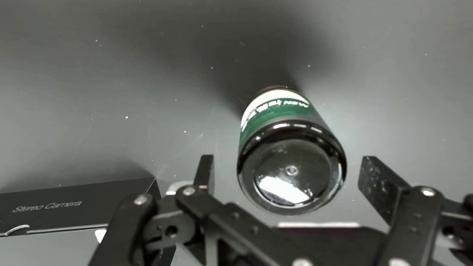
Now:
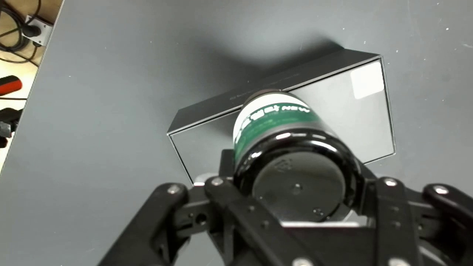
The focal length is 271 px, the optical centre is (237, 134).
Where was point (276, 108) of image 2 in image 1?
moved
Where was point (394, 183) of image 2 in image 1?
on the gripper
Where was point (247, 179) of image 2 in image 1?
moved
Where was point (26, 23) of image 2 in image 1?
out of view
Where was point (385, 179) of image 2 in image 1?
on the gripper
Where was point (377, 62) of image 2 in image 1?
hidden
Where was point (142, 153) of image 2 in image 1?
out of view
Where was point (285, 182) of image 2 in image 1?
moved
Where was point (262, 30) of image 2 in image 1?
[70, 145]
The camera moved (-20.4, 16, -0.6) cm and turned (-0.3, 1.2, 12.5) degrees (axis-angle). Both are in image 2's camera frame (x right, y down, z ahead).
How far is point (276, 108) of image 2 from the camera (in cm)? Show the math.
Same point in image 1: it moved, so can't triangulate
Depth by eye ~ 16.6 cm
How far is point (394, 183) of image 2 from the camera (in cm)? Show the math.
Same point in image 1: it moves with the camera, so can't triangulate
Depth by eye ~ 12.3 cm
